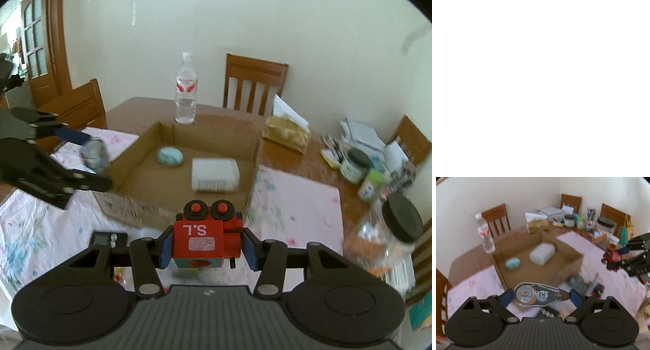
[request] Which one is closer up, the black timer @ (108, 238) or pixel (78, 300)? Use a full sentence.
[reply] Of pixel (78, 300) and the black timer @ (108, 238), the one nearer the lens is pixel (78, 300).
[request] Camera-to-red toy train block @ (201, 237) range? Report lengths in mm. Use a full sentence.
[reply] In this image, the depth of the red toy train block @ (201, 237) is roughly 125 mm.
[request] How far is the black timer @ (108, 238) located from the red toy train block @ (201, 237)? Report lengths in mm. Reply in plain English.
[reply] Straight-line distance, the black timer @ (108, 238) to the red toy train block @ (201, 237): 242 mm.
